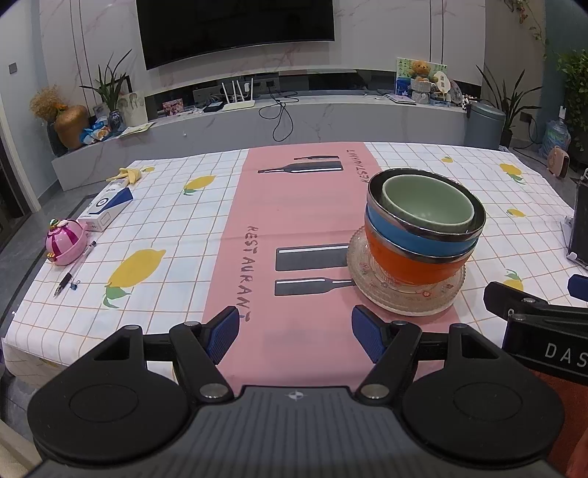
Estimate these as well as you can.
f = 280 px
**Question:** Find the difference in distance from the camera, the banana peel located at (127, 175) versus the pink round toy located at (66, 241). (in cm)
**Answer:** approx. 22.9 cm

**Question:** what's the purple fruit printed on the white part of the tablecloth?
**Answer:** the printed fruit is yellow, not purple

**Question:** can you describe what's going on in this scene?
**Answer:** a table with a white grid and pink patterned cover has a stack of nested bowls on a plate towards the right, and a small box, a pink round thing and a pen over on the left. behind it there's a long grey ledge with plants, vases and some electronics, and a big dark screen on the wall. the black gripper shows along the bottom of the view.

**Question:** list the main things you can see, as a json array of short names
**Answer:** ["stacked bowls", "plate", "tablecloth", "white and blue box", "pink round object", "pen", "wall screen", "router with antennas", "potted plants", "vases", "black gripper"]

